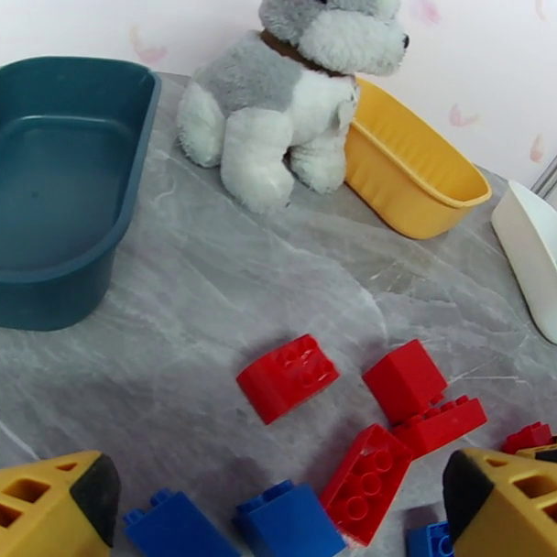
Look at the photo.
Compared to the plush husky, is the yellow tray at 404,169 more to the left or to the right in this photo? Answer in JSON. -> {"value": "right"}
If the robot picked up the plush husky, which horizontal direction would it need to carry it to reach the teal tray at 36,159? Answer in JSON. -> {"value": "left"}
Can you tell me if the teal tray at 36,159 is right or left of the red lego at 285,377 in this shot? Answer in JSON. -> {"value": "left"}
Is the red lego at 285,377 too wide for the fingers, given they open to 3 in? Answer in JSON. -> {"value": false}
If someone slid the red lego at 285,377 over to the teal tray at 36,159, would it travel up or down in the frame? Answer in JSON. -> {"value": "up"}
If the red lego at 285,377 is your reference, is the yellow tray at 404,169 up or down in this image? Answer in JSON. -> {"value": "up"}
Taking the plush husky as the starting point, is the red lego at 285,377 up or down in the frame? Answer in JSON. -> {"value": "down"}
